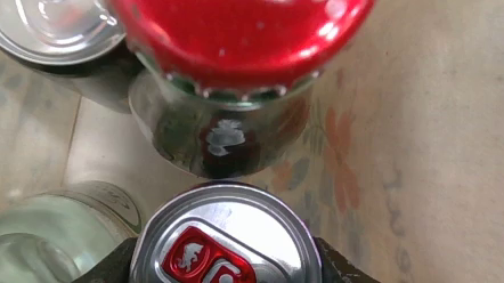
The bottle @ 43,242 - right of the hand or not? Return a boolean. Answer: False
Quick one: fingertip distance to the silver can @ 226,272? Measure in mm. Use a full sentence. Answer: From the end effector fingertips to the silver can @ 226,272 it is 37 millimeters.
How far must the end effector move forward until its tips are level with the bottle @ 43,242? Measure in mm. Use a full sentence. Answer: The along-axis distance from the fingertips to the bottle @ 43,242 works out to 7 millimeters.
